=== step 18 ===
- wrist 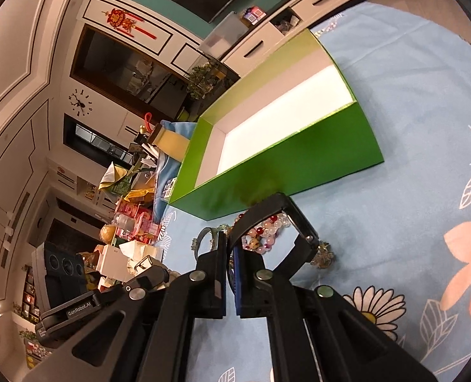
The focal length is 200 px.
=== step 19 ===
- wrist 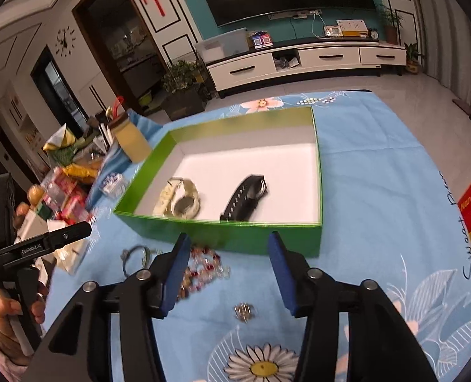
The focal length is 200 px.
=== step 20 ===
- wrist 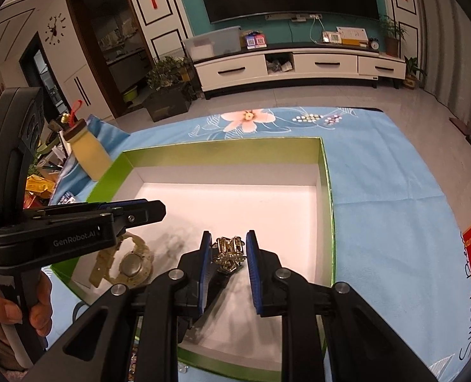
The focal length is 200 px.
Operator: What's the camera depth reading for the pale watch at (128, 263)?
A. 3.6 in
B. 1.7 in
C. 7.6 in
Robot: C
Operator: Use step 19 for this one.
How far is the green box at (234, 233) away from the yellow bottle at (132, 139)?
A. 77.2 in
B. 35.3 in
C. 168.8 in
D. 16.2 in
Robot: D
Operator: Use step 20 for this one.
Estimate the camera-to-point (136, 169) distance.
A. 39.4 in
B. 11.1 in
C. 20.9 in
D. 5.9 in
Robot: B
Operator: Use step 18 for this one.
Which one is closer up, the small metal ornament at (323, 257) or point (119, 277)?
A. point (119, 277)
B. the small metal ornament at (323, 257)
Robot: B
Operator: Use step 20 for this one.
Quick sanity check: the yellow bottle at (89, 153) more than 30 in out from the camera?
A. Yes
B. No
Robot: B
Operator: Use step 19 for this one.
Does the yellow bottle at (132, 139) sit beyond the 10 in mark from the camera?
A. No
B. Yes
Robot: B
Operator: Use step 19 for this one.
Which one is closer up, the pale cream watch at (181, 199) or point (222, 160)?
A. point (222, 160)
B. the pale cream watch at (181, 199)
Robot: B
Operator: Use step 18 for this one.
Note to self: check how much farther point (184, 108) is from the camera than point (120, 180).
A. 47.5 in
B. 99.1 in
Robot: B
